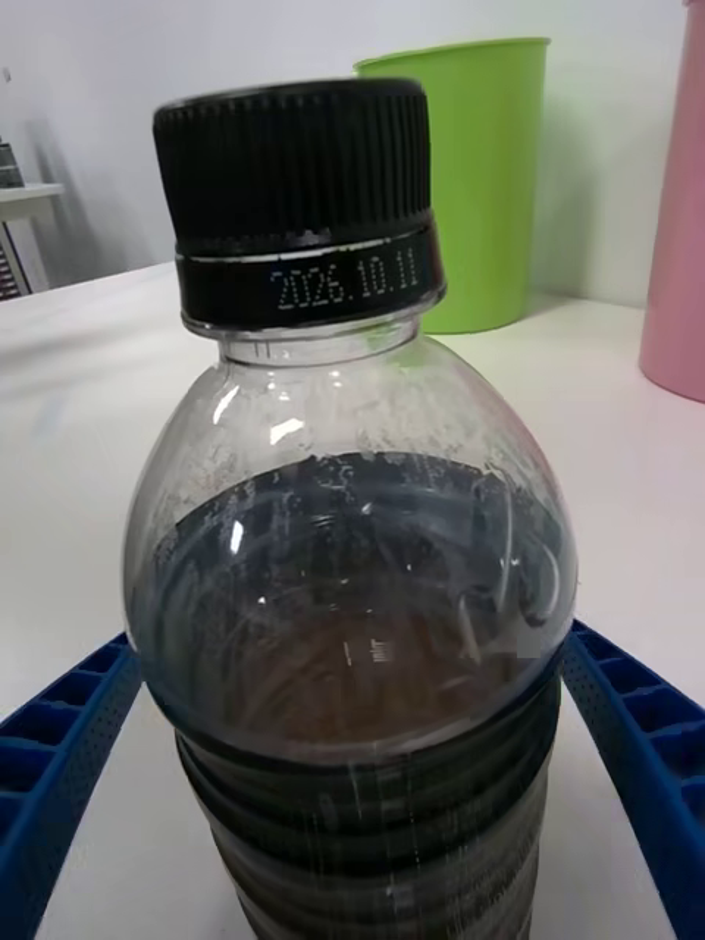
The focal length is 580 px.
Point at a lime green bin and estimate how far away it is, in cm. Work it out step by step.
Position in the image: (485, 115)
Endpoints: (450, 47), (490, 328)
Apparent size = √((490 − 450)² + (328 − 47)²) = 284 px
Physical size ≈ 22.2 cm
Depth = focal length × physical size / apparent size = 580 × 22.2 / 284 = 45.3 cm
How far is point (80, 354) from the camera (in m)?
0.612
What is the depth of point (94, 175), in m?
1.497
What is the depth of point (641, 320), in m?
0.528
